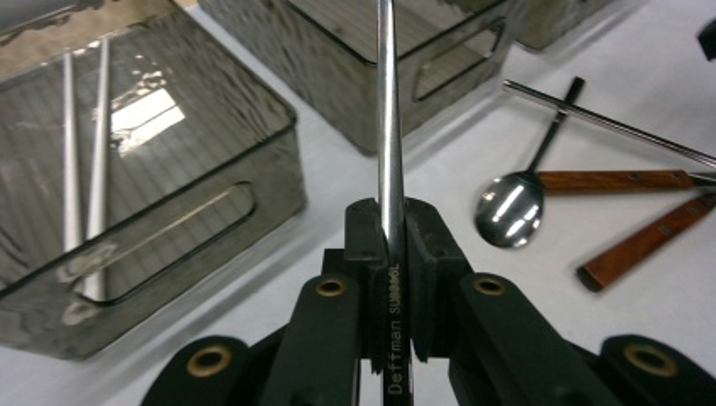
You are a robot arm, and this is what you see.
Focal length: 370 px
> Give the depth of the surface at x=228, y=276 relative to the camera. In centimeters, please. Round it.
21cm.
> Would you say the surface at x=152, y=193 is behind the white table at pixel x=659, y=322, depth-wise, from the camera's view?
Yes.
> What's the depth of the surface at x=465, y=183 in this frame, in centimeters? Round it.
24cm.
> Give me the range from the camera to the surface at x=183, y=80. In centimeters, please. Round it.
29cm.
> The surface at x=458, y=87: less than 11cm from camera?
No.
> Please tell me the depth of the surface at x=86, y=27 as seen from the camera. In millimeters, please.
310mm.
